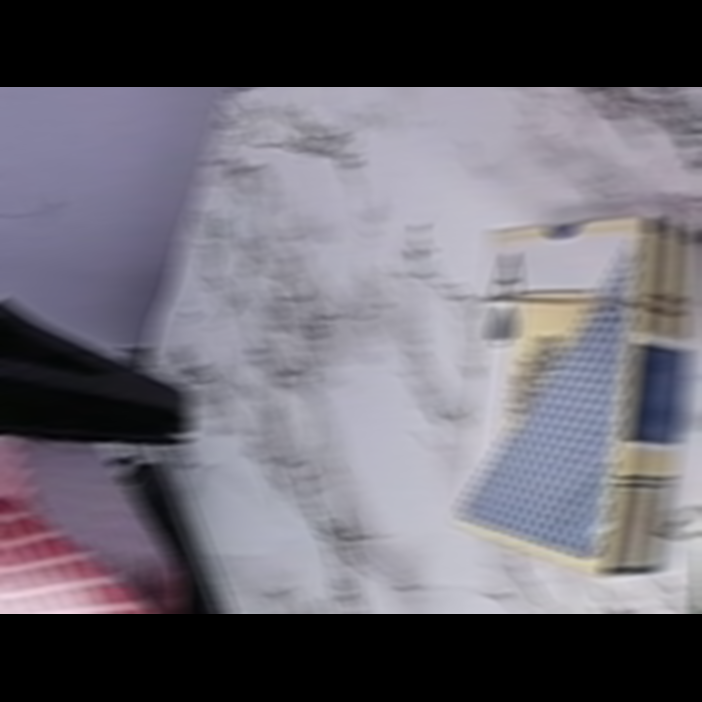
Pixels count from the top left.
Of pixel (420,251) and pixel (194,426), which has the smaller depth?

Pixel (420,251).

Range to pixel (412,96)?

Around 0.36 metres.

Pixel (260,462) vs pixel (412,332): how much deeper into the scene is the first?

Around 0.10 metres.

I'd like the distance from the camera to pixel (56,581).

Around 0.10 metres.

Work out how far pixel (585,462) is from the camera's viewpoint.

Around 0.23 metres.

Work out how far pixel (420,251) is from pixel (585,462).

Around 0.14 metres.

